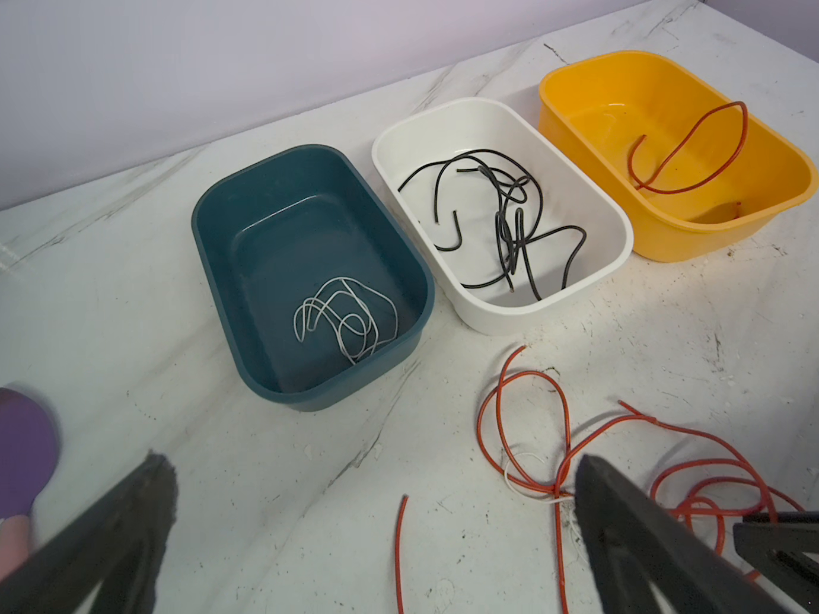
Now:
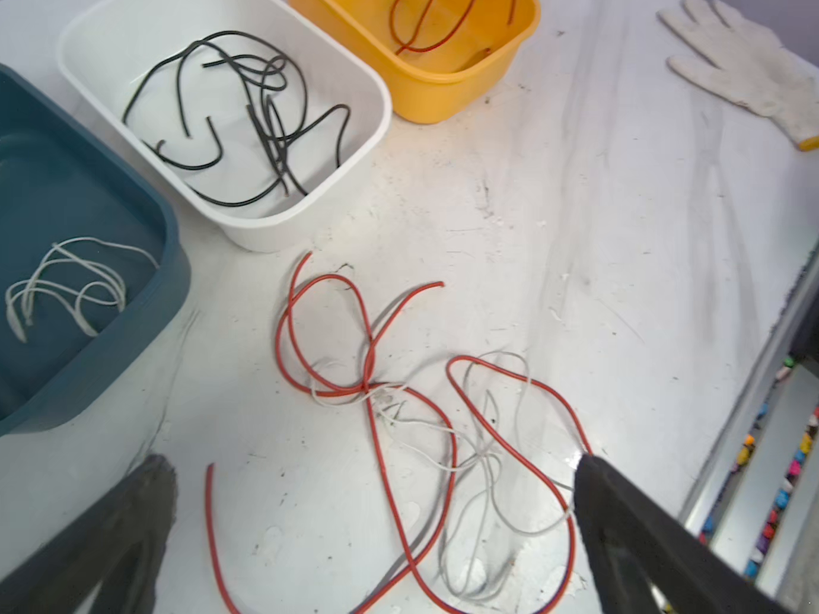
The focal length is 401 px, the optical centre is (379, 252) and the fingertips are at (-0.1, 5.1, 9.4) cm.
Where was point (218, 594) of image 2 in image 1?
[396, 610]
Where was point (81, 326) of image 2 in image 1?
[339, 345]
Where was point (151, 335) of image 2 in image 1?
[384, 370]
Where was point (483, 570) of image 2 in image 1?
out of view
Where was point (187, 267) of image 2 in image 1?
[423, 326]
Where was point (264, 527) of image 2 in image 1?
[439, 576]
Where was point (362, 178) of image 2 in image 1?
[583, 295]
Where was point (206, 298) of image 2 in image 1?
[427, 355]
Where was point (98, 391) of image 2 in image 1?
[338, 399]
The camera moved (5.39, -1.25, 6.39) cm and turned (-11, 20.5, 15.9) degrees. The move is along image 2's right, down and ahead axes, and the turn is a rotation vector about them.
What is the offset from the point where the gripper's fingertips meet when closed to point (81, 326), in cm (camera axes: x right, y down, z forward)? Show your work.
Match in image 1: (339, 345)
Lens distortion: small
Corrected for the turn = (339, 345) rotated by (11, -20.5, -15.9) degrees = (206, 300)
Parallax in x = 206 - 81 = 125 px
Pixels from centre = 206 - 379 = -173 px
Depth = (focal length × move right - pixels from centre × move ahead) / parallax = (401 × 5.39 - (-173) × 6.39) / 125 = (2161.39 - (-1105.47)) / 125 = 3266.86 / 125 = 26.1 cm
Right of the camera ≈ -19.4 cm
Down from the camera ≈ 4.5 cm
Offset = (right, down, depth) - fingertips = (-19.4, 4.5, 26.1) - (-0.1, 5.1, 9.4) = (-19.3, -0.6, 16.7) cm
Between the fingers? no
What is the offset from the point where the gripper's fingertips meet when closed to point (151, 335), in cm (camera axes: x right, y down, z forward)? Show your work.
Match in image 1: (384, 370)
Lens distortion: small
Corrected for the turn = (384, 370) rotated by (11, -20.5, -15.9) degrees = (262, 308)
Parallax in x = 262 - 151 = 111 px
Pixels from centre = 262 - 379 = -117 px
Depth = (focal length × move right - pixels from centre × move ahead) / parallax = (401 × 5.39 - (-117) × 6.39) / 111 = (2161.39 - (-747.63)) / 111 = 2909.02 / 111 = 26.2 cm
Right of the camera ≈ -14.9 cm
Down from the camera ≈ 5.1 cm
Offset = (right, down, depth) - fingertips = (-14.9, 5.1, 26.2) - (-0.1, 5.1, 9.4) = (-14.8, 0.0, 16.8) cm
Between the fingers? no
